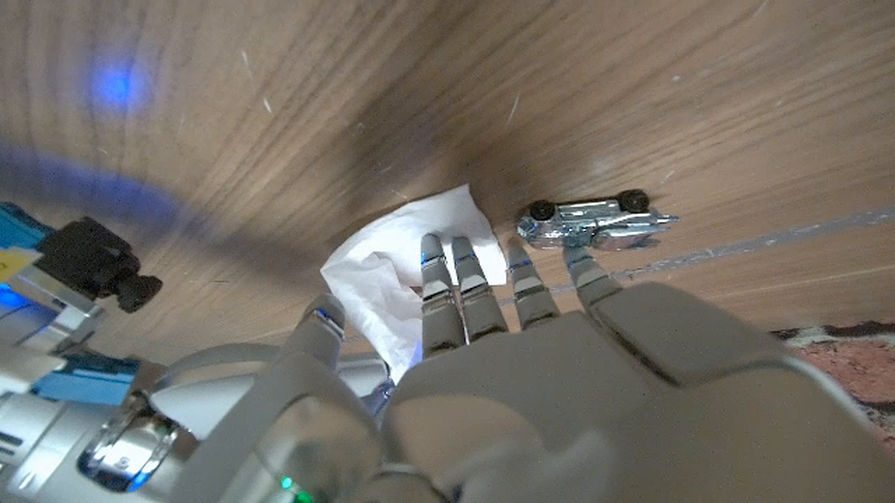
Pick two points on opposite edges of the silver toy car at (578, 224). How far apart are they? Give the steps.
Actual span ≈ 7.9 cm
Edges: (518, 232), (663, 215)
Apparent span = √((663 - 518)² + (232 - 215)²) = 146 px
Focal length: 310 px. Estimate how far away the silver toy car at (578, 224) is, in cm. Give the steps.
Distance = focal length · actual span / apparent span = 310 · 7.9 / 146 = 16.8 cm
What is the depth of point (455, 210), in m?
0.166
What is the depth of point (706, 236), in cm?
19.7
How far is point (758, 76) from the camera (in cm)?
10.9
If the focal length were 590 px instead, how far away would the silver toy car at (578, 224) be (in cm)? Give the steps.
Distance = focal length · actual span / apparent span = 590 · 7.9 / 146 = 31.9 cm
